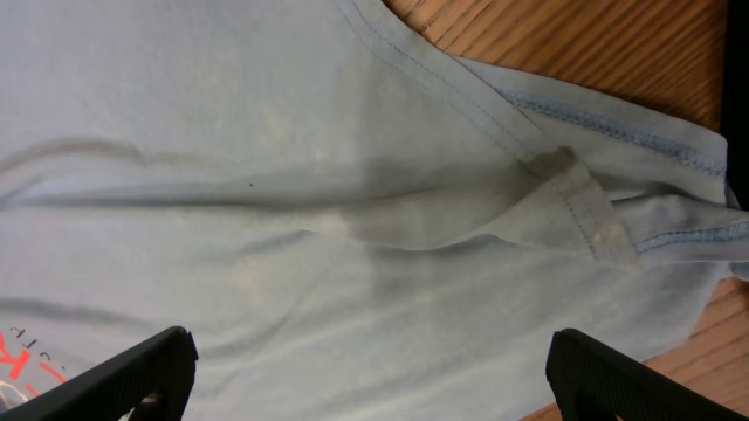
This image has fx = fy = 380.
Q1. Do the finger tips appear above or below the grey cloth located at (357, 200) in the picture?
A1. In the picture, the finger tips are below the grey cloth located at (357, 200).

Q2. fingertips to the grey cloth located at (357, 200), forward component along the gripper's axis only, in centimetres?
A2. The grey cloth located at (357, 200) is 10.7cm ahead.

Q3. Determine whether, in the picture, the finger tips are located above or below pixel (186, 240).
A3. The finger tips appear below pixel (186, 240) in the picture.

